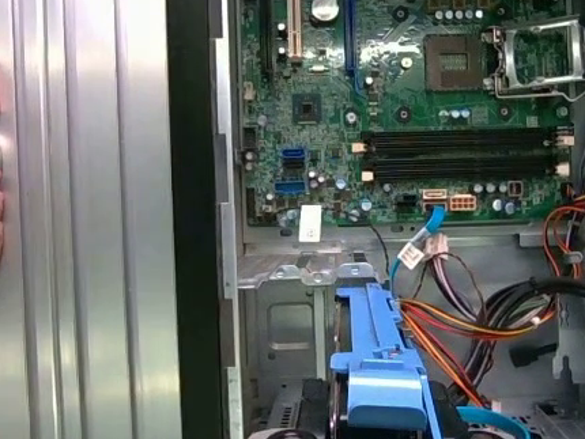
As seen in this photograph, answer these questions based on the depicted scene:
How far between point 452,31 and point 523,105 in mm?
76

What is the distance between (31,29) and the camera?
43.4cm

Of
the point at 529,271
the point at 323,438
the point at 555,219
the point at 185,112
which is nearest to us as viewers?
the point at 323,438

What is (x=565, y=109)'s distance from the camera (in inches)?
14.90

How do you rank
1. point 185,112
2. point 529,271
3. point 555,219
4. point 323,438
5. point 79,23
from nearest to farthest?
point 323,438
point 185,112
point 555,219
point 529,271
point 79,23

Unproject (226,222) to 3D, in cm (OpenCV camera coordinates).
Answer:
(-3.0, 0.1, 25.6)

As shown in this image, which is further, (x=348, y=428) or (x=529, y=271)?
(x=529, y=271)

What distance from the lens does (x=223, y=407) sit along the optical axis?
0.255m

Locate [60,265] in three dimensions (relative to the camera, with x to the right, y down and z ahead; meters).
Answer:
(-0.181, 0.036, 0.442)

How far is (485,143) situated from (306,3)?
16.8 cm

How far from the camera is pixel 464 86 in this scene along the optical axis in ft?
1.262

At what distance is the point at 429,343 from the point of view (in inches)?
13.49

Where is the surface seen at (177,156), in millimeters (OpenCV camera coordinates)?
(-52, -29, 249)

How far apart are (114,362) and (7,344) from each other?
0.086 metres

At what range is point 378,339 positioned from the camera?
16.7cm

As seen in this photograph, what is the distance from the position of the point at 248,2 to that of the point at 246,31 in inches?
0.88

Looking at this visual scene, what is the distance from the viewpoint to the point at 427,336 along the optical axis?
346 mm

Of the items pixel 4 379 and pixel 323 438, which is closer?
pixel 323 438

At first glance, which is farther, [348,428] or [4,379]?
[4,379]

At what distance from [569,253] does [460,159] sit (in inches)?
3.96

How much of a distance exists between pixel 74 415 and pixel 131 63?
28.1 centimetres

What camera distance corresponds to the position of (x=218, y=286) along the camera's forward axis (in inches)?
9.92

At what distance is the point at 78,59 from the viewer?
432 millimetres
